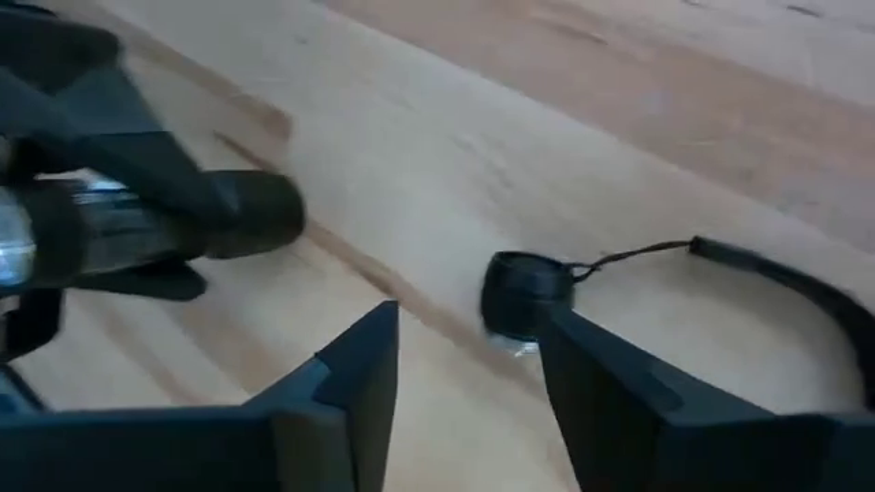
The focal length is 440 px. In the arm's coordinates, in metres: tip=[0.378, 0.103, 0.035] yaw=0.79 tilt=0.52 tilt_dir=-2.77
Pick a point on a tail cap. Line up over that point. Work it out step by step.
Tail cap: at (521, 301)
Where the gripper would land: (525, 286)
Error right in the picture: about -0.001 m
Error up in the picture: about -0.006 m
Picture right, in the arm's axes = (cos(yaw), sin(yaw)) = (cos(0.79), sin(0.79)) = (0.704, 0.710)
Picture up, in the arm's axes = (-sin(yaw), cos(yaw)) = (-0.710, 0.704)
Move = error right * picture right + error up * picture up = -0.001 * (0.704, 0.710) + (-0.006) * (-0.710, 0.704) = (0.004, -0.005) m
Goal = tip + move = (0.378, 0.103) + (0.004, -0.005) = (0.382, 0.098) m
Length of the move = sqrt(0.004^2 + (-0.005)^2) = 0.006 m
Lined up already (within 0.02 m)? 0.006 < 0.02, so yes
